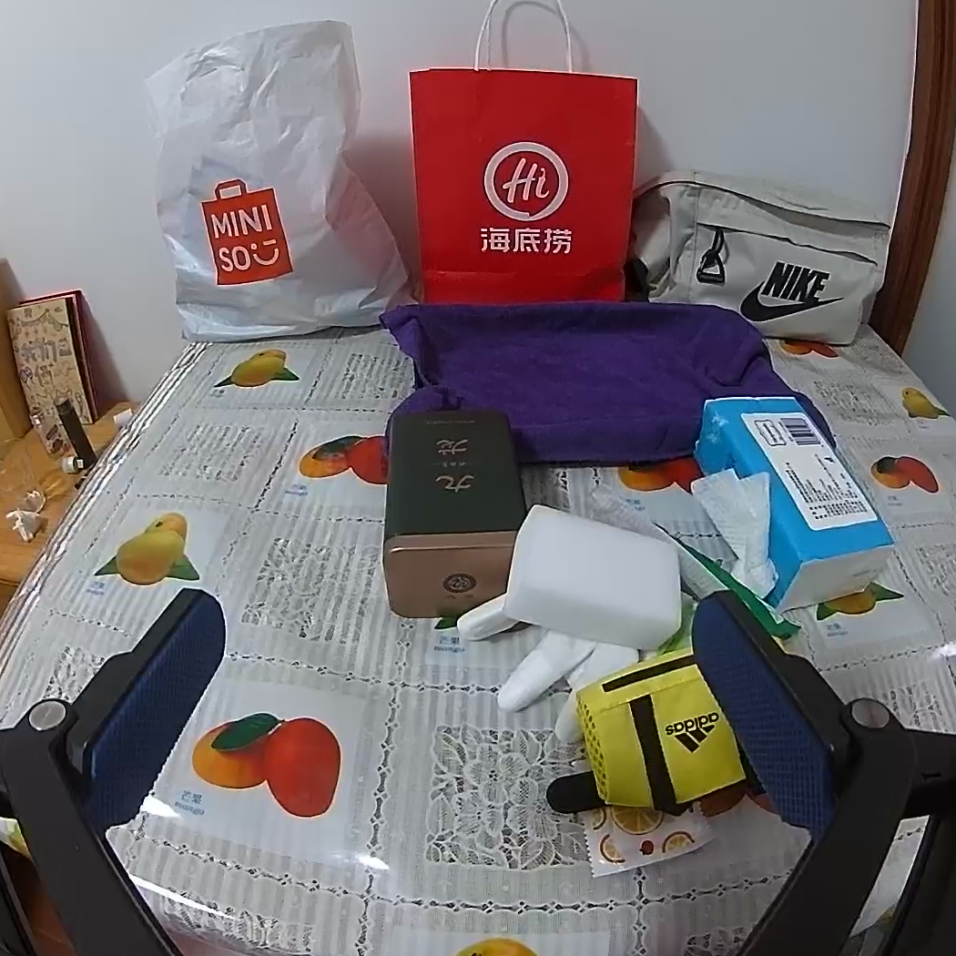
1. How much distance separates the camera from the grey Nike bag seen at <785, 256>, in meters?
0.537 m
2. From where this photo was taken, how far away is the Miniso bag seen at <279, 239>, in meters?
0.488 m
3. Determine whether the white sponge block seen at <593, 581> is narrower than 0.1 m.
yes
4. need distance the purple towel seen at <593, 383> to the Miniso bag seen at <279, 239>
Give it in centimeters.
32.5 cm
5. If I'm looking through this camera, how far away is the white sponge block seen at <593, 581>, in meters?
0.245 m
